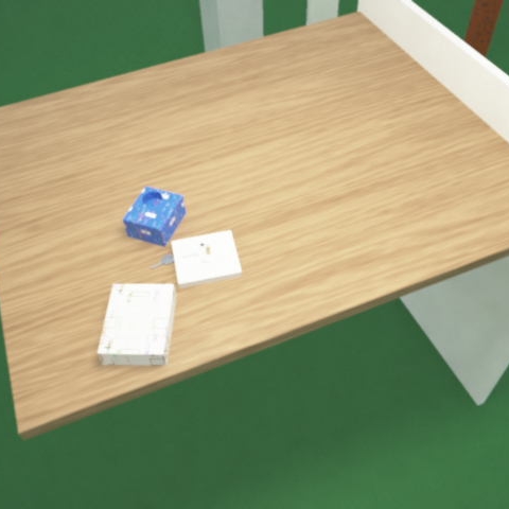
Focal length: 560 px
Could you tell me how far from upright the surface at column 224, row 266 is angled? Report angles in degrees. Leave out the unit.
90
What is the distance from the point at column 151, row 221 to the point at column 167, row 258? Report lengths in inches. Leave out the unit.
3
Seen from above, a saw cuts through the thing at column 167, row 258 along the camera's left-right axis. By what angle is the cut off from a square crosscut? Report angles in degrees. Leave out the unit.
59
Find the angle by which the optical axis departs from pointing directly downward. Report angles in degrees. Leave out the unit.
39
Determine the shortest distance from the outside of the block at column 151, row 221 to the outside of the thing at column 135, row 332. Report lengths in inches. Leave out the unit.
4
